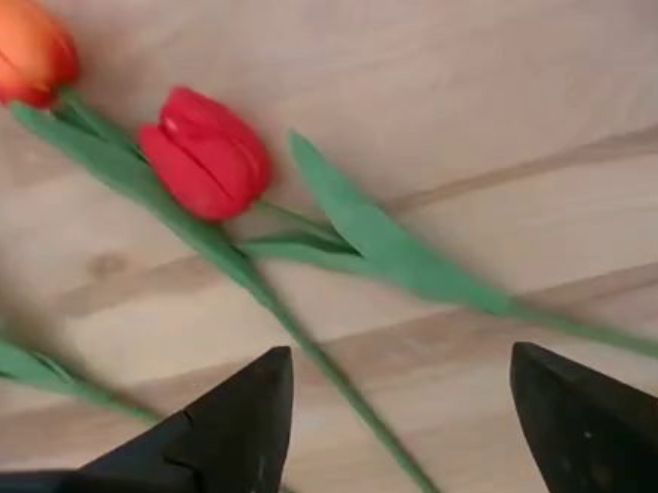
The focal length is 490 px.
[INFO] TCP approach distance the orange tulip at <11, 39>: 3.2 in
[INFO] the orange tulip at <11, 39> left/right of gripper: Left
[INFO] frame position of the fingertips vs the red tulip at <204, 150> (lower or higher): Lower
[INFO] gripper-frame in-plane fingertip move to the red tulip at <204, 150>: Left: 2.5 in, up: 1.5 in
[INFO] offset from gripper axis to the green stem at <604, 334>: Right: 3.5 in, down: 1.2 in
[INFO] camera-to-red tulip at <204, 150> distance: 6.8 in
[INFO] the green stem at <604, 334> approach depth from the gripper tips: 2.9 in
